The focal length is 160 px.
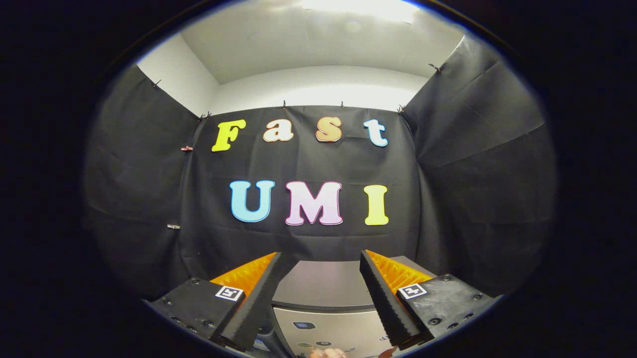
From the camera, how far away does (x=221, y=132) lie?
112.4 cm

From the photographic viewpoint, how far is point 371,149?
3.573 ft

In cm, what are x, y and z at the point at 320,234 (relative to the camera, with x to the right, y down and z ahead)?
(-1.7, 32.2, 90.0)

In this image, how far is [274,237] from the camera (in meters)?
0.885

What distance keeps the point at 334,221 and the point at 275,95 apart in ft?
4.770

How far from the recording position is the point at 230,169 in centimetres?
101.5

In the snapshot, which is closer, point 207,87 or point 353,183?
point 353,183

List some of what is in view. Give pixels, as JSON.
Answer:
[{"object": "washing machine", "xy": [321, 286]}, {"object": "ceiling light", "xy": [358, 7]}]

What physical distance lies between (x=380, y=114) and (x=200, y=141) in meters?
1.598

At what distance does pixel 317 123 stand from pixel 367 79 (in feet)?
3.585

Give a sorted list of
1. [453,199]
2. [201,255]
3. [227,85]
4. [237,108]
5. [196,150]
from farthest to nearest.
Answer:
[227,85] > [237,108] > [196,150] > [201,255] > [453,199]

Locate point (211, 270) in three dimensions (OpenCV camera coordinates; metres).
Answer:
(-0.776, 0.677, 0.774)

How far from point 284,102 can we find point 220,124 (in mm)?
631

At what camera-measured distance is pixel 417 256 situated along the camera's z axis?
2.715 feet

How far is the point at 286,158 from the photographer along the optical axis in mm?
1050

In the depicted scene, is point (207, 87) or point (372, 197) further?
point (207, 87)

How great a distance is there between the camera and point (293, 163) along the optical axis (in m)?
1.041

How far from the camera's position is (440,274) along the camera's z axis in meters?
0.618
